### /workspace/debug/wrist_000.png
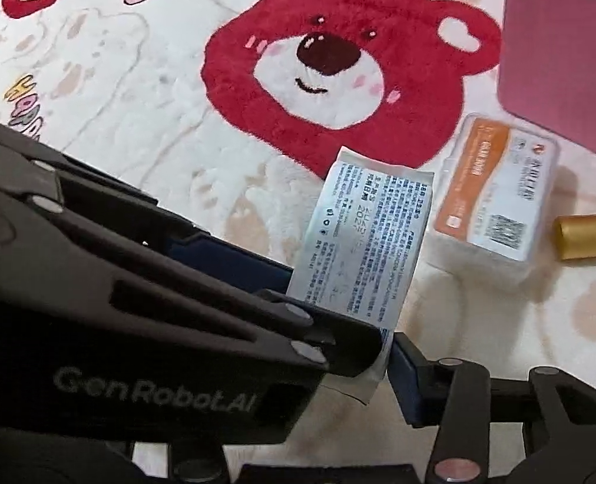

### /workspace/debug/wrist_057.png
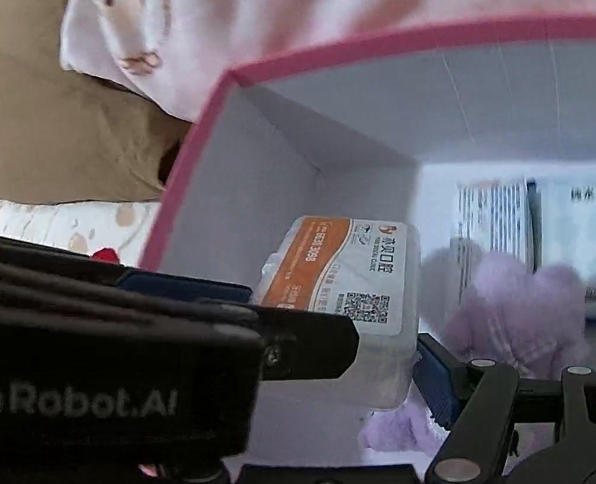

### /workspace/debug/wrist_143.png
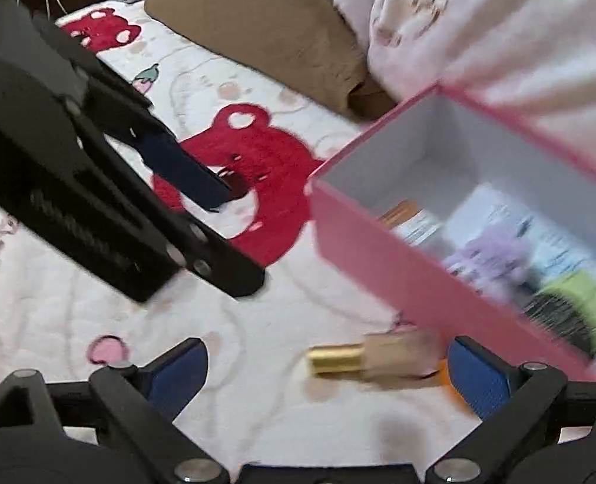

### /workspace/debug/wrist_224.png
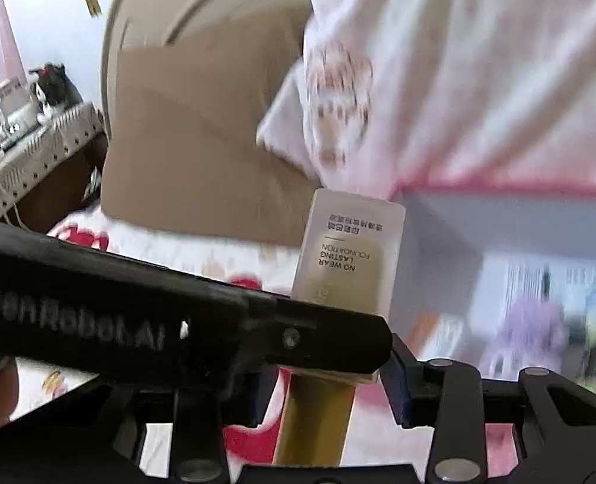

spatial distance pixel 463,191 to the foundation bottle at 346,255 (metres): 0.32
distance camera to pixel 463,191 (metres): 0.41
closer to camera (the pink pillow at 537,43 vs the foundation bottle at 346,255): foundation bottle
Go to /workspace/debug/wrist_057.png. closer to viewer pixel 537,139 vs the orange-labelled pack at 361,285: orange-labelled pack at 361,285
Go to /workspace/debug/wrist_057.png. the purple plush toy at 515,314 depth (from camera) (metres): 0.15
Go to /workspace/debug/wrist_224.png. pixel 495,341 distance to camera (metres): 0.36
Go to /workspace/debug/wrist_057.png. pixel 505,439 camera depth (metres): 0.06
